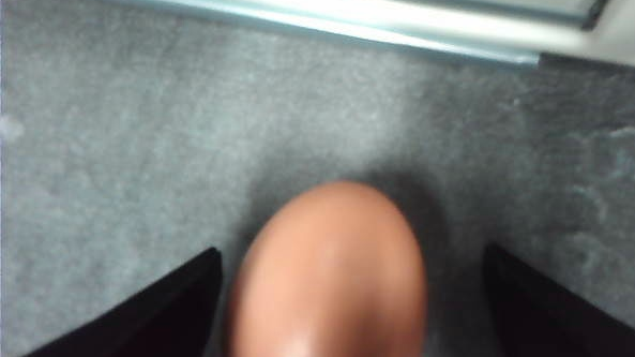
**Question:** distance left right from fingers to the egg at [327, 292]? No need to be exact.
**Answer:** 6 mm to the left

